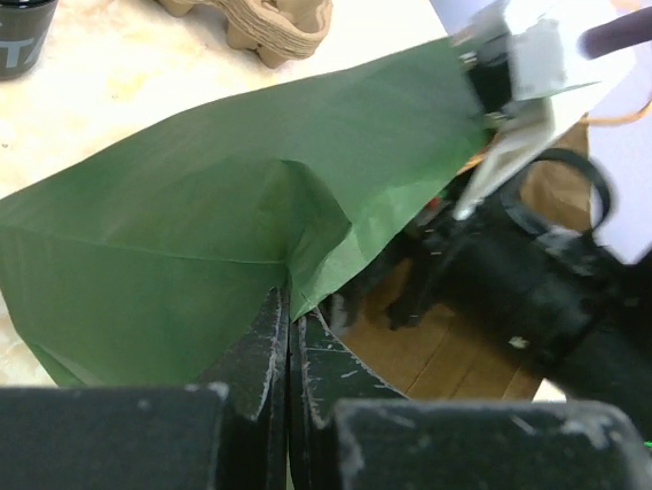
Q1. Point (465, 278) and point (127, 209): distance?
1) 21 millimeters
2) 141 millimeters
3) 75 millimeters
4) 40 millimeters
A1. 2) 141 millimeters

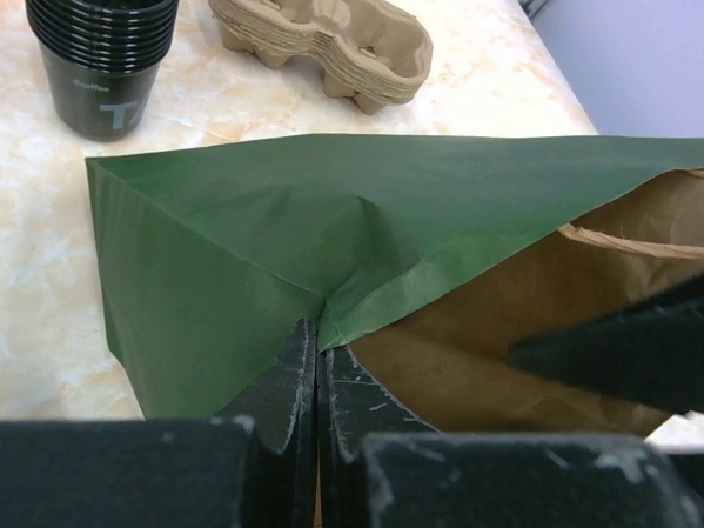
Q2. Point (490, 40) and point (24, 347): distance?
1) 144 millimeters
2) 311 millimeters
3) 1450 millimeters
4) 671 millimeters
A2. 4) 671 millimeters

